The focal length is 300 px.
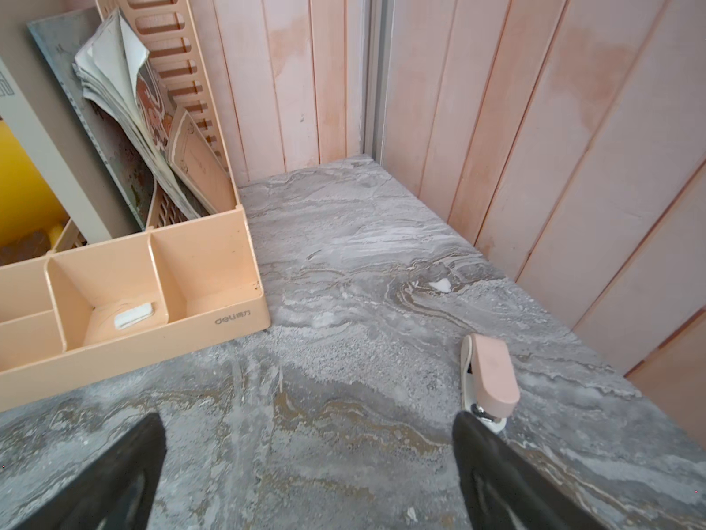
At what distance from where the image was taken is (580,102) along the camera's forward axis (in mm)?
288

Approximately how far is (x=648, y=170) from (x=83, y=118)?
433mm

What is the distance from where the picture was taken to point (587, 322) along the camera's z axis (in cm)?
33.0

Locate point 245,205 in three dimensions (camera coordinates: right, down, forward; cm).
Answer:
(-17.8, -9.2, 46.7)

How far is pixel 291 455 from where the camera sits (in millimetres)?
218

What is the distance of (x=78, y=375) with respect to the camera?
0.759 ft

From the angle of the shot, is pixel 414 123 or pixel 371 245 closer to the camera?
pixel 371 245

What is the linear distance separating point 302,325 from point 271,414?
0.287ft

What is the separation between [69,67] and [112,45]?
0.035m

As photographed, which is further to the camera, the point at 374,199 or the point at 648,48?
the point at 374,199

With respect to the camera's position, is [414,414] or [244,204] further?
[244,204]

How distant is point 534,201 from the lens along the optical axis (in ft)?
1.148

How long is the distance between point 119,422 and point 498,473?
282mm

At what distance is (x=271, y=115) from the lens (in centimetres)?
48.6

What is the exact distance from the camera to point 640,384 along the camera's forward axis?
29.9 centimetres

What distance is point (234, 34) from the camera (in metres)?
0.403

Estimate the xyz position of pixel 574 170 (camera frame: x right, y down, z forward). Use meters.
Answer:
(0.202, -0.082, 0.307)

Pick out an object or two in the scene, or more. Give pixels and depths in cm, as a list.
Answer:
- pink stapler (488, 377): 23.2 cm
